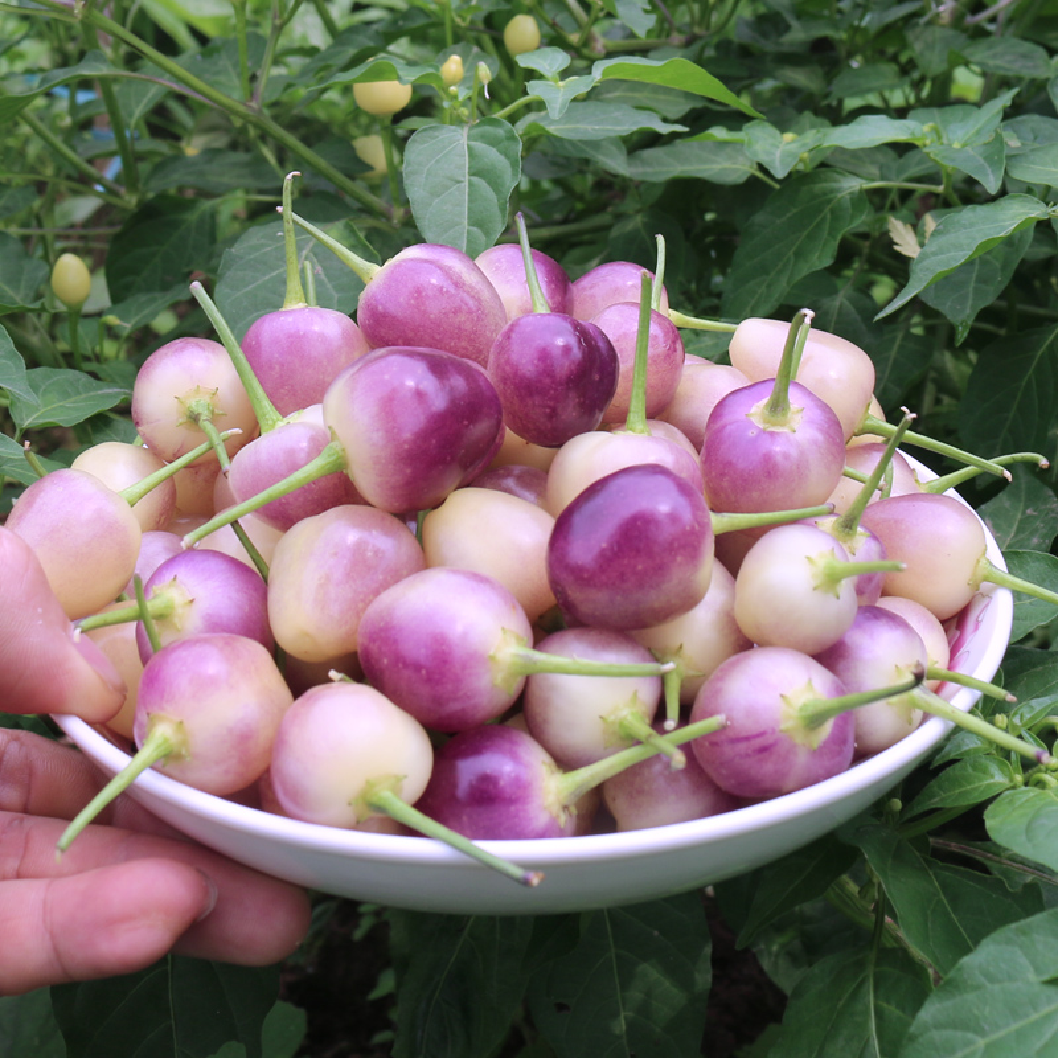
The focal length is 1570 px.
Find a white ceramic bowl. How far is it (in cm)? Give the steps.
Position in the image: (565, 858)
Edge pixels: (155, 812), (975, 700)
Size in the image = √((975 - 155)² + (812 - 700)²) = 828 px
Real size ≈ 12.8 cm
Distance from the camera = focal length × real size / size in the image = 1570 × 12.8 / 828 = 24.3 cm
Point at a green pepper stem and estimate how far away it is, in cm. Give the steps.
Position in the image: (446, 835)
Edge pixels: (366, 794), (538, 884)
Size in the image = √((538 - 366)² + (884 - 794)²) = 194 px
Real size ≈ 2.9 cm
Distance from the camera = focal length × real size / size in the image = 1570 × 2.9 / 194 = 23.5 cm
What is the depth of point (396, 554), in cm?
26.5
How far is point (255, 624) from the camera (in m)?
0.268
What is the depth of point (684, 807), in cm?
25.0
